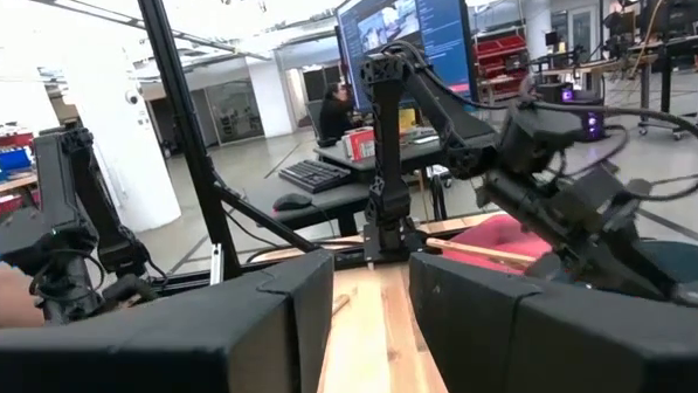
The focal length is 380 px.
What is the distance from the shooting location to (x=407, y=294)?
2.247 feet

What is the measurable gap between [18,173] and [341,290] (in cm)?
417.2

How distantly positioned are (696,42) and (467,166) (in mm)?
4808

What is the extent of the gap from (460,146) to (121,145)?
4280mm

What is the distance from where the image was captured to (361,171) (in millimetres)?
1176

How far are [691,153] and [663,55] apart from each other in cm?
119.0

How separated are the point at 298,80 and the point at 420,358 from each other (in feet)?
16.887

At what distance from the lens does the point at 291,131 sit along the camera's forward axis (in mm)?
5399

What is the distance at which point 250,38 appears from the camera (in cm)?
521.1

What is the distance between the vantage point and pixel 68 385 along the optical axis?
0.140 ft

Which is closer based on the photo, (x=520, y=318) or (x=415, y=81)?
(x=520, y=318)

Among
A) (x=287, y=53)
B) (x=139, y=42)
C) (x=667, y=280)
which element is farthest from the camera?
(x=287, y=53)

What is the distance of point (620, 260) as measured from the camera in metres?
0.388

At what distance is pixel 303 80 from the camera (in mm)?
5247

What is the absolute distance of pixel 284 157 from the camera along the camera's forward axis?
4.432 meters

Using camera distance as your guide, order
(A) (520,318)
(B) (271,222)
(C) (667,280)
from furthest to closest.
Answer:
(B) (271,222) > (C) (667,280) > (A) (520,318)

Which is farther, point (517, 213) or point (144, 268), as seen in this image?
point (144, 268)

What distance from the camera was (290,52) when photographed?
5275 millimetres

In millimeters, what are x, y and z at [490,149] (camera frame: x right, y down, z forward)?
(172, -58, 465)

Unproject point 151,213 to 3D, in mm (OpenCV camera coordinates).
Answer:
(-2224, 190, 4182)

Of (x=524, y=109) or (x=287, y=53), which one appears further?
(x=287, y=53)

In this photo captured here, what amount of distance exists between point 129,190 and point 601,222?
14.713 feet

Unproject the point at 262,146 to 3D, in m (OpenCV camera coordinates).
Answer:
(-1.154, -0.659, 5.013)
